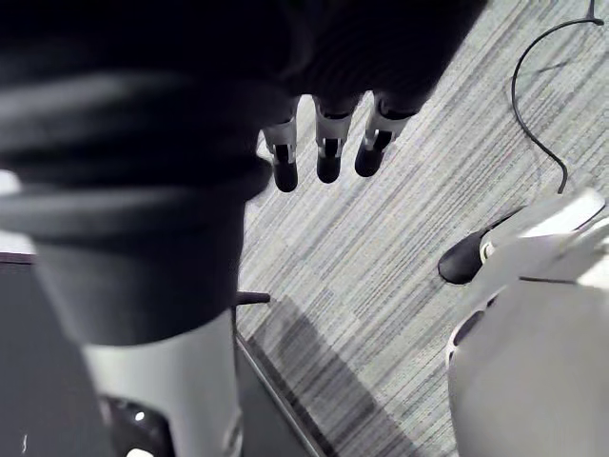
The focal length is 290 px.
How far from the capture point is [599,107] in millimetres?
492

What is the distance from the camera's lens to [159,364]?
64 mm

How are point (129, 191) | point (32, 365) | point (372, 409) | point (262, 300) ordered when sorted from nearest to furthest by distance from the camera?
point (129, 191), point (32, 365), point (372, 409), point (262, 300)

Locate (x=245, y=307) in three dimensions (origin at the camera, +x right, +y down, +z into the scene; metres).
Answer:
(-0.145, 0.195, 0.826)

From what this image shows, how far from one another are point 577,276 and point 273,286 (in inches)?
26.14

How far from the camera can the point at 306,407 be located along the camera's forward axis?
0.700 meters

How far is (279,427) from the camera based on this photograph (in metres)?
0.386

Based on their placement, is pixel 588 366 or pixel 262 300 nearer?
pixel 588 366

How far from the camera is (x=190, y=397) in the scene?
73 millimetres

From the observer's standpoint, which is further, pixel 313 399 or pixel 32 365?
pixel 313 399

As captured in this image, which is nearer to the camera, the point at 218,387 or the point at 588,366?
the point at 218,387

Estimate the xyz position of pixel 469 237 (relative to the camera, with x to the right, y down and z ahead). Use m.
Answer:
(0.332, -0.004, 0.557)

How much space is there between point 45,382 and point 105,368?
11.15 inches

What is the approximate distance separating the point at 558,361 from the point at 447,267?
1.555 ft

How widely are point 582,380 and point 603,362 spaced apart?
0.012 meters

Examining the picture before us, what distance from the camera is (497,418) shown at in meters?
0.127

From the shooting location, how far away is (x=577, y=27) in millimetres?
518

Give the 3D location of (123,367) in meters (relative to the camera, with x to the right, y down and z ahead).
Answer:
(-0.037, 0.027, 0.061)

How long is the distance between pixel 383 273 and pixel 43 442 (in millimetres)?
581

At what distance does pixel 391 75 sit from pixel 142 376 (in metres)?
0.092

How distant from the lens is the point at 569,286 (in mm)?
169

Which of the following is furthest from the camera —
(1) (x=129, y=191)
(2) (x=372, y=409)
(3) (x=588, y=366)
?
(2) (x=372, y=409)

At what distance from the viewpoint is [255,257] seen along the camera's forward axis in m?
0.827
